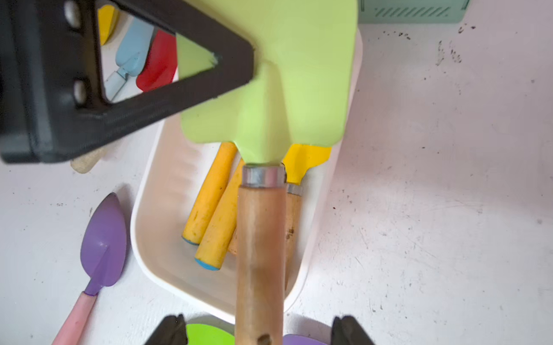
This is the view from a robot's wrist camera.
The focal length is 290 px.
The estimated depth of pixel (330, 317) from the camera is 24.9 centimetres.
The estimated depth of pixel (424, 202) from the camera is 24.4 centimetres.
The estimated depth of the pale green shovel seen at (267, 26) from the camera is 12.1 centimetres.
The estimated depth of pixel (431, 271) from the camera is 23.4 centimetres.
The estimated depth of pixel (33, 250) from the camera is 37.0 centimetres.
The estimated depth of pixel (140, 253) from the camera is 24.0 centimetres.
